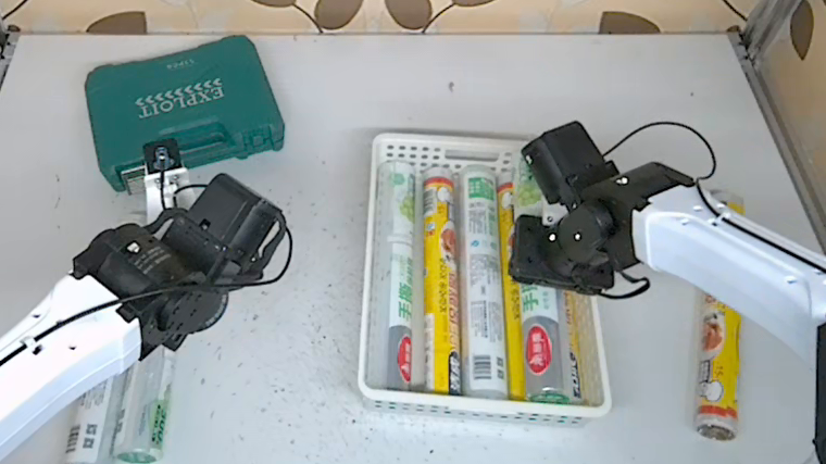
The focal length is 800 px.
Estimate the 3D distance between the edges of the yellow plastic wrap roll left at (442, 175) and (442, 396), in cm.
27.5
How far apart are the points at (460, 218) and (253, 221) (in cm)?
42.6
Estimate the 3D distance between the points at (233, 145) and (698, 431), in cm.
63.1
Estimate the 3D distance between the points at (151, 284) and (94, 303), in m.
0.04
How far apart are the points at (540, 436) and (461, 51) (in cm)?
57.4
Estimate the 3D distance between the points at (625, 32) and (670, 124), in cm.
50.6
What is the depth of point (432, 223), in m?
0.98
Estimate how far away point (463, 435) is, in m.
0.85
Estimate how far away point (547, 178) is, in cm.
75.6
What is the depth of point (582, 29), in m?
1.24
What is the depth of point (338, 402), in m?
0.88
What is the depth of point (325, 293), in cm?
96.2
